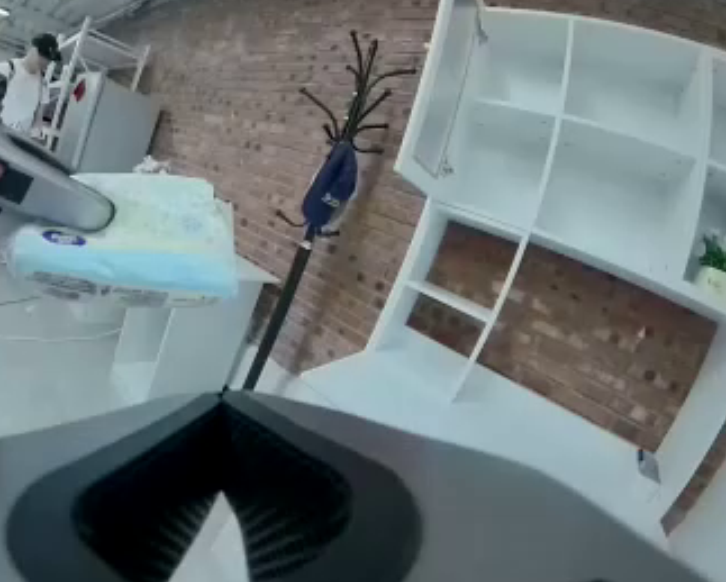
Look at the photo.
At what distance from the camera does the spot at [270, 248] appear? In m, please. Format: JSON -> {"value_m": 1.59}
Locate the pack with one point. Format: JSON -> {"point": [126, 241]}
